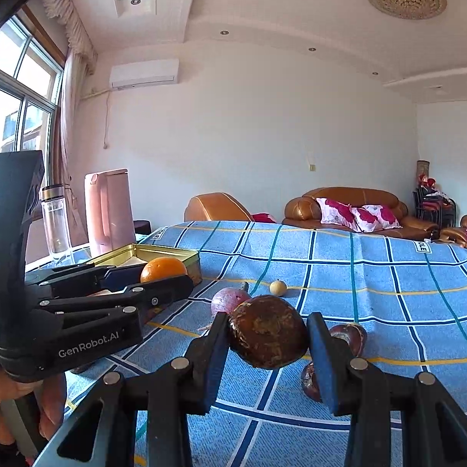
### The brown mottled fruit is how far from the camera, in millimetres? Leave out the unit.
105

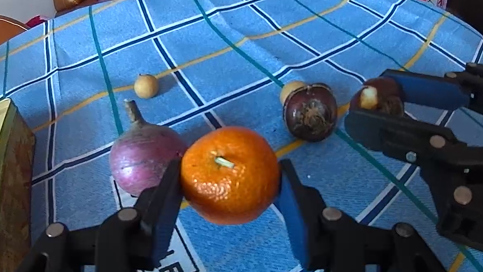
### The tangerine is how far from the camera, in millimetres? Leave out the unit.
95

